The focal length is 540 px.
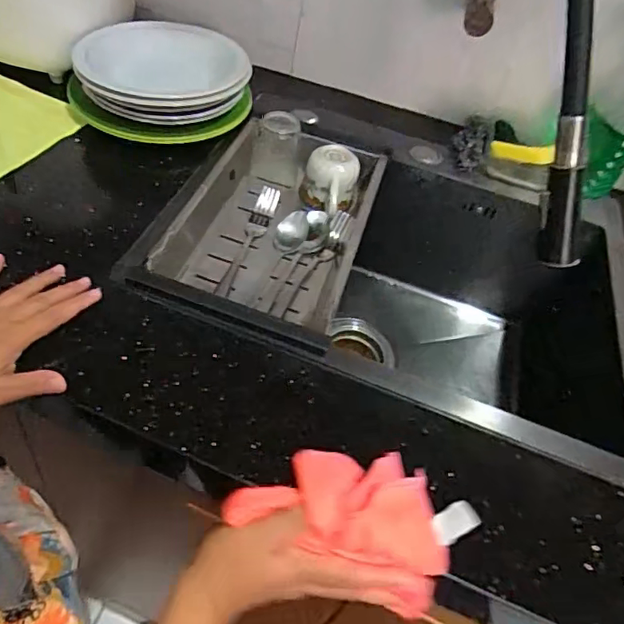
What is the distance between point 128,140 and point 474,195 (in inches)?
17.85

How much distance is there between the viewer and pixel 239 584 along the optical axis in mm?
395

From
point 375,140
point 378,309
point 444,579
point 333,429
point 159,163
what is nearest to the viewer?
point 444,579

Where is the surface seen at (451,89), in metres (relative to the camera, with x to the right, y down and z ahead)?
(0.198, -0.324, 0.766)

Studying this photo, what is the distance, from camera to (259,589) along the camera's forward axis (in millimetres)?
406

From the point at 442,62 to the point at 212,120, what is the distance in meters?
0.338

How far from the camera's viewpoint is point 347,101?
2.626 ft

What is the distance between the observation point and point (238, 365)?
0.489 meters

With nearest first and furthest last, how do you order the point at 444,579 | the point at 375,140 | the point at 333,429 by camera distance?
the point at 444,579 < the point at 333,429 < the point at 375,140

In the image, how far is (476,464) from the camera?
1.582 feet

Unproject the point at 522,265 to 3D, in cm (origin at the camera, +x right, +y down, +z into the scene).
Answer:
(28.5, -7.0, 77.7)

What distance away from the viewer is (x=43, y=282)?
0.477 metres

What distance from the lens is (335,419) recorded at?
0.481m

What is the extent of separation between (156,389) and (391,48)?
565 millimetres

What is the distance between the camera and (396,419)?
49.2cm

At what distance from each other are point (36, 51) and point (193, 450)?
0.557 meters

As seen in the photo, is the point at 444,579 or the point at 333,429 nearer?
the point at 444,579

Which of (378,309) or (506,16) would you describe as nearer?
(506,16)

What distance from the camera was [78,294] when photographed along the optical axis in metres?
0.462

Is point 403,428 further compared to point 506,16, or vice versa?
point 506,16

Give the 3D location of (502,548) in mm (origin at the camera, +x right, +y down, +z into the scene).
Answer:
(136, 167, 442)

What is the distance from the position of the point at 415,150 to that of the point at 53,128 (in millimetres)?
473

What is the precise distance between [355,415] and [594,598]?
0.198m
